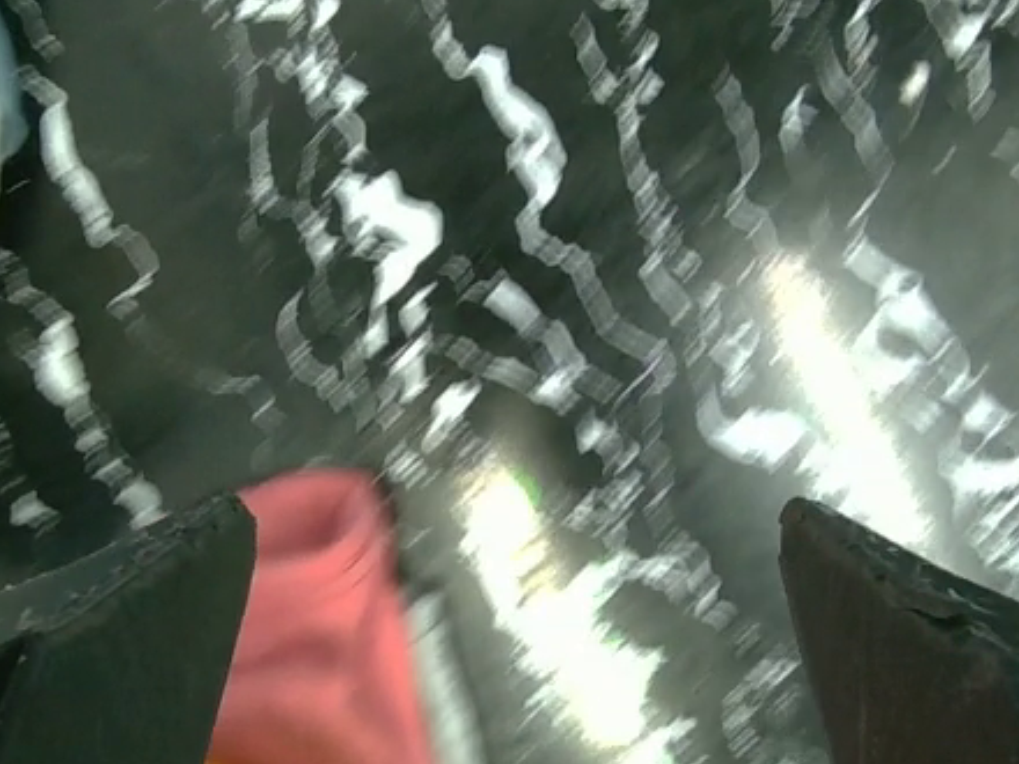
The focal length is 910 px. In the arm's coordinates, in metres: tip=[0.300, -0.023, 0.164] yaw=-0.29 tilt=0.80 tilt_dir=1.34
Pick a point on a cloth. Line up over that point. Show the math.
Cloth: pixel (320, 707)
Where the gripper would land: (551, 431)
Offset right in the picture ≈ -0.065 m
Offset up in the picture ≈ -0.077 m
Picture right, in the arm's axes = (cos(yaw), sin(yaw)) = (cos(-0.29), sin(-0.29)) = (0.958, -0.286)
Picture up, in the arm's axes = (-sin(yaw), cos(yaw)) = (0.286, 0.958)
Move = offset right * picture right + offset up * picture up = -0.065 * (0.958, -0.286) + (-0.077) * (0.286, 0.958) = (-0.084, -0.055) m
New position = tip + move = (0.300, -0.023) + (-0.084, -0.055) = (0.216, -0.078) m
Length of the move = sqrt((-0.084)^2 + (-0.055)^2) = 0.100 m
Lined up before moving (within 0.02 m)? 0.100 >= 0.02, so no
